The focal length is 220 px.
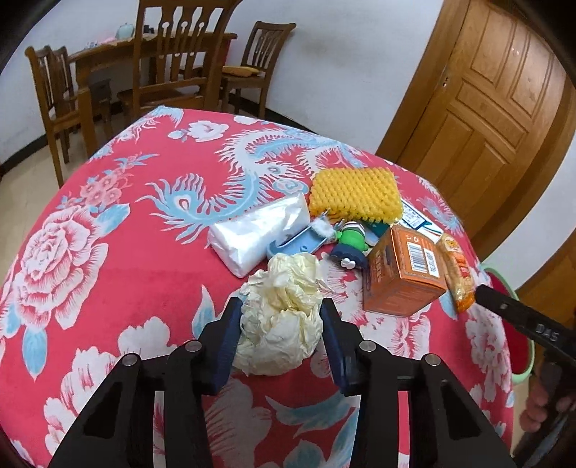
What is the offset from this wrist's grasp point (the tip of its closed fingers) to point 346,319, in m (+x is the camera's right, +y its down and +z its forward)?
(0.044, 0.015, 0.013)

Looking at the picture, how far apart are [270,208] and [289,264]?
0.050 meters

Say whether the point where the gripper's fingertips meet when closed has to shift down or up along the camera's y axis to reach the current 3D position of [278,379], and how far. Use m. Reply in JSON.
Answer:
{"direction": "down", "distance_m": 0.040}

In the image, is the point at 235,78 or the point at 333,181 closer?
the point at 333,181

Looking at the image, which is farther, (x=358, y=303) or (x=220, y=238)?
(x=358, y=303)

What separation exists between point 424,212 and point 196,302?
31.1 centimetres

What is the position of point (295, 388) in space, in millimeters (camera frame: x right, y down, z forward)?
(7, 80, 107)

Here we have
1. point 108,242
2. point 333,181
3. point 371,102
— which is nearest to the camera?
point 108,242

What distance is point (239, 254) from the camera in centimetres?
12.9

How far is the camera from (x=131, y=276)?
12.2 centimetres

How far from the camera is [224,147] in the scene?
243 millimetres

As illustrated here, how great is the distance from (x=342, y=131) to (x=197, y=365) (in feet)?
5.125

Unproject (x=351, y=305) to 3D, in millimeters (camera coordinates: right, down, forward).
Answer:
(49, 42, 152)

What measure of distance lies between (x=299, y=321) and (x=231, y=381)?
2.04 inches

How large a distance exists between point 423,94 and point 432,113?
0.751ft

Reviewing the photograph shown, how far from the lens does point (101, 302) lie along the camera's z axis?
104 millimetres

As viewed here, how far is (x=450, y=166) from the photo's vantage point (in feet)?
3.588

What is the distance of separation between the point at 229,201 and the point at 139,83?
885 millimetres

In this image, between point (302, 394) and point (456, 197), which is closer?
point (302, 394)

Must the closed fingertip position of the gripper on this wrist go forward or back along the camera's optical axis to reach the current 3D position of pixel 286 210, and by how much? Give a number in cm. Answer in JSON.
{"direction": "forward", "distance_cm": 2.2}

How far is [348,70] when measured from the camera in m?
1.038

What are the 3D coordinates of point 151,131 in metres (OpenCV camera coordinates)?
(-0.182, -0.158, 0.238)

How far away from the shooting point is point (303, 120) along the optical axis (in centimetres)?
147.0

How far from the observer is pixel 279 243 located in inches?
5.83

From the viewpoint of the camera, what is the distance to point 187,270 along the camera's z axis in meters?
0.137

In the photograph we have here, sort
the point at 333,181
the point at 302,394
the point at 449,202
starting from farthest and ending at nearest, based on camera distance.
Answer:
the point at 449,202, the point at 333,181, the point at 302,394

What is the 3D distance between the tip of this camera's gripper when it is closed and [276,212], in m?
0.061
